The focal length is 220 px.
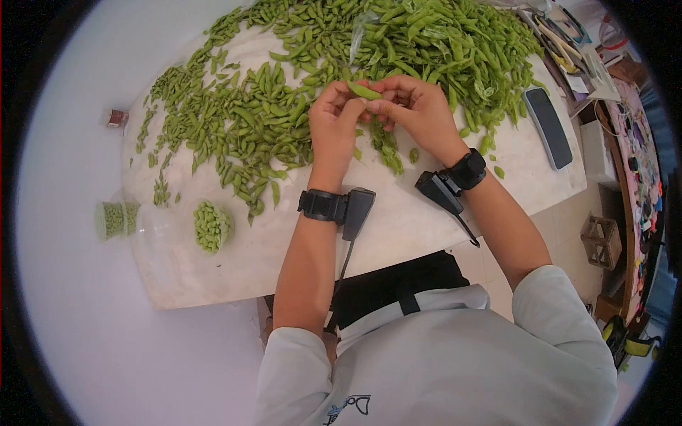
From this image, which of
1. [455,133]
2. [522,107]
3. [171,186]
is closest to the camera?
[455,133]

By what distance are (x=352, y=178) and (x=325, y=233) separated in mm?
91

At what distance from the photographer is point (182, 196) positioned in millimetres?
362

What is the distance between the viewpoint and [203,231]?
323 mm

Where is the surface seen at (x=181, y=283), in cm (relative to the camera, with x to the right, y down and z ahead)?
(-40.3, 14.3, 39.1)

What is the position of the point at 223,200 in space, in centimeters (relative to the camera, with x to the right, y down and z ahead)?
(-22.9, -4.1, 34.6)

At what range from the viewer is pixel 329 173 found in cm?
25.5

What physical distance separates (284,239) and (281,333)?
0.483 feet

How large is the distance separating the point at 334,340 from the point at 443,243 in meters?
0.420

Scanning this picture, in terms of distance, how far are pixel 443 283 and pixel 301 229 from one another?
12.37 inches

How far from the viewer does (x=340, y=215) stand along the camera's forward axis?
285 millimetres

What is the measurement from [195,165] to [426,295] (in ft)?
1.706

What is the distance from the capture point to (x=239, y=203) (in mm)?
341

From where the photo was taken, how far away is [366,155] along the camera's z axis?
305 millimetres

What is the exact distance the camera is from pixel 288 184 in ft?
1.076

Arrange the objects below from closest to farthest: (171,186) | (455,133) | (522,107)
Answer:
1. (455,133)
2. (522,107)
3. (171,186)

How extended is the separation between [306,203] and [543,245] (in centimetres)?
35.0

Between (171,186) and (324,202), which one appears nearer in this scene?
(324,202)

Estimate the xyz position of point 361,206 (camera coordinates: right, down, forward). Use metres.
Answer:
(0.015, -0.022, 0.284)

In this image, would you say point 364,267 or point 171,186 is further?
point 171,186

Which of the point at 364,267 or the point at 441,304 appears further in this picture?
the point at 441,304

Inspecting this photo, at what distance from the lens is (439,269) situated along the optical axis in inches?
16.85

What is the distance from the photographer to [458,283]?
43.5 centimetres
